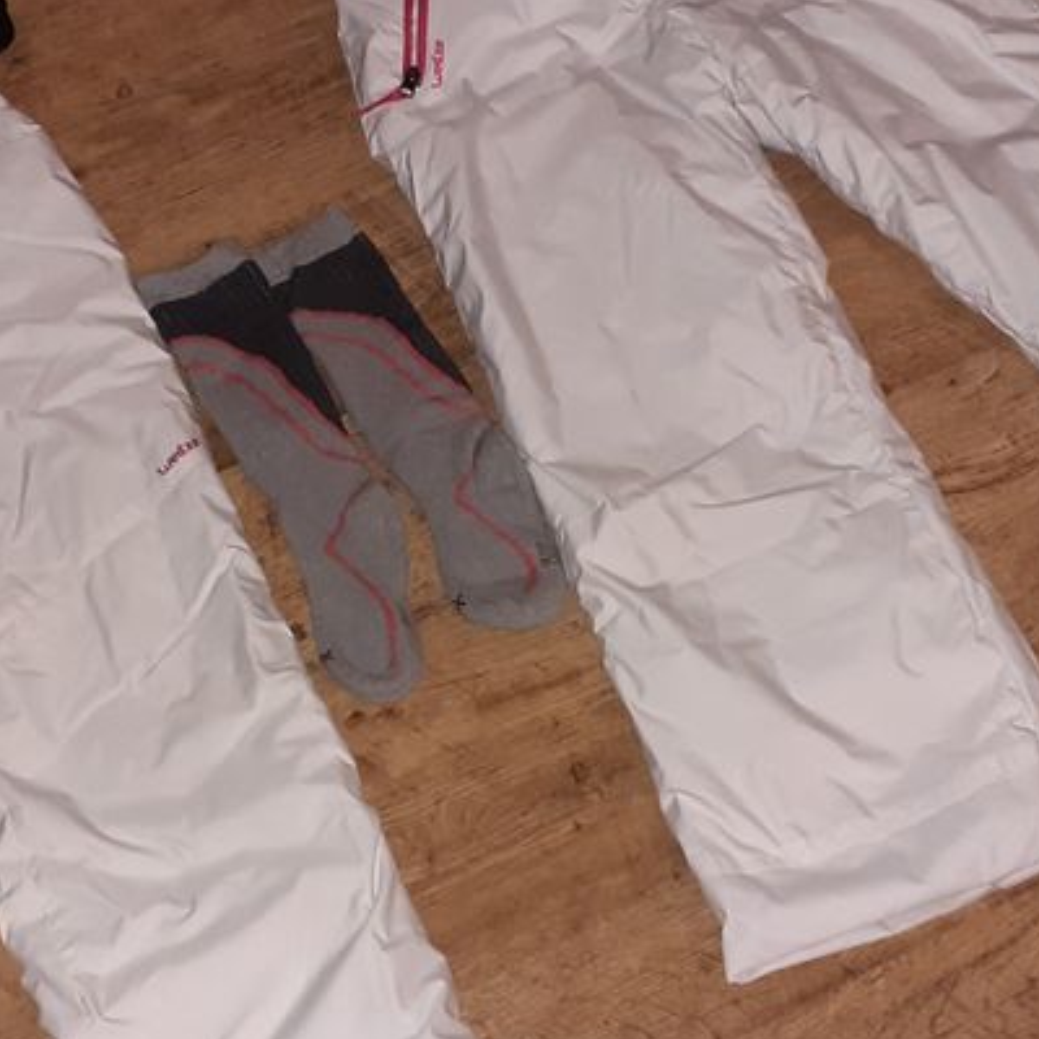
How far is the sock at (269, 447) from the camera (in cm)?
126.2
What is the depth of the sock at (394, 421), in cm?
126.9
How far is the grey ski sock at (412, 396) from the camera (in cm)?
126.9
